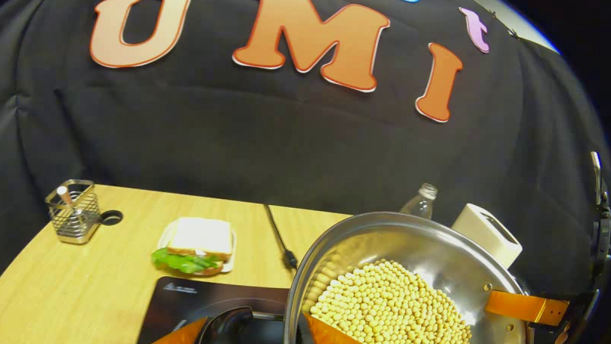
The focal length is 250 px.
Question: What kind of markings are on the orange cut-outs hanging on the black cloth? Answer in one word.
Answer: Letters

Question: Camera distance of the spot at pixel [119, 163]? Answer in a sentence.
Answer: The spot at pixel [119, 163] appears at a camera distance of 0.555 m.

Question: How far back from the lens is the beans near [394, 313]? Answer in a sentence.
Answer: The depth at the beans near [394, 313] is 0.178 m.

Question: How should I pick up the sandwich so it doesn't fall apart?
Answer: Gently, supporting it from underneath.

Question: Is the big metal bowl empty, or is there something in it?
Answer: It has a lot of small, pale yellow beans in it.

Question: What's the camera's distance to the desk near [68, 299]? Answer in a sentence.
Answer: The camera is separated from the desk near [68, 299] by 0.170 m.

Question: Distance of the induction cooktop near [189, 299] from the lens? Answer in a sentence.
Answer: Along the camera's viewing axis, the induction cooktop near [189, 299] is 0.244 m out.

